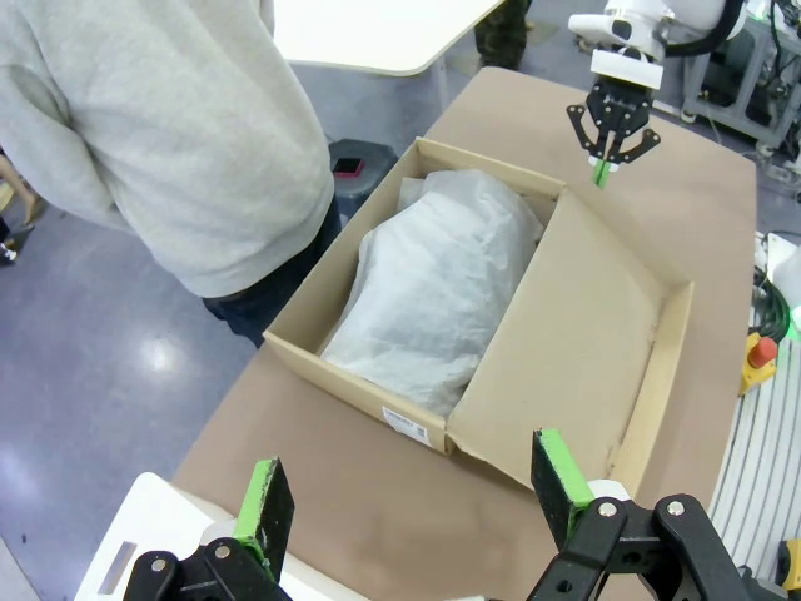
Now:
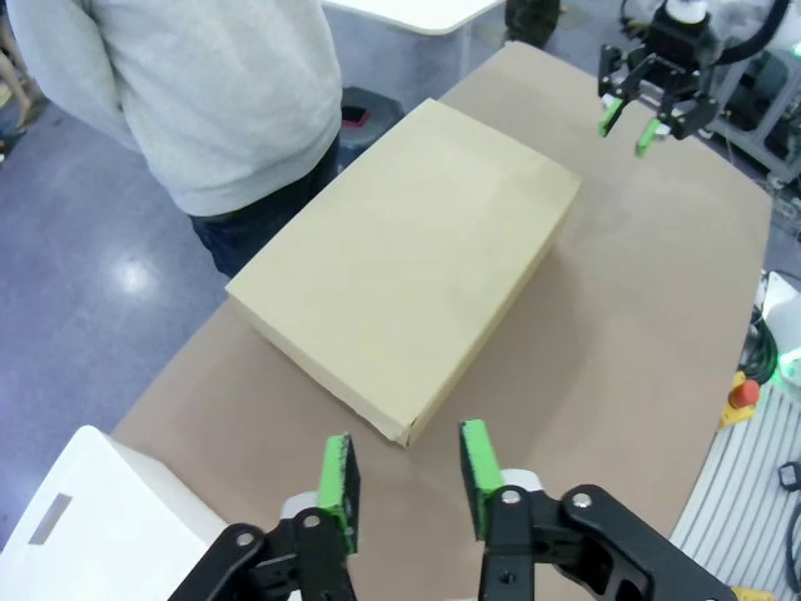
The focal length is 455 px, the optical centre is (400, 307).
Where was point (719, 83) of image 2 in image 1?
[690, 67]
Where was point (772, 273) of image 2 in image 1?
[770, 234]
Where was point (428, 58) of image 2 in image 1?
[410, 98]
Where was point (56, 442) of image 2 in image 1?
[108, 521]
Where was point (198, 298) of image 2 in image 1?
[229, 364]
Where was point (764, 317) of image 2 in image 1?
[769, 278]
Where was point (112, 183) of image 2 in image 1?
[127, 266]
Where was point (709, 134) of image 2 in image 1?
[692, 118]
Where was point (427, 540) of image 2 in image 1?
[484, 539]
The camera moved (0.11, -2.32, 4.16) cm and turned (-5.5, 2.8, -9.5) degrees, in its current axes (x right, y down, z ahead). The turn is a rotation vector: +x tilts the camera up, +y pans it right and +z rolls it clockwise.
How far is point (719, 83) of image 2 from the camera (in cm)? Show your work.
Same point in image 1: (690, 67)
Lens distortion: too large to triangulate
Estimated depth ≈ 189.9 cm
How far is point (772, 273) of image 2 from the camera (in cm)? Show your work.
Same point in image 1: (770, 234)
Lens distortion: too large to triangulate
Estimated depth ≈ 69.1 cm
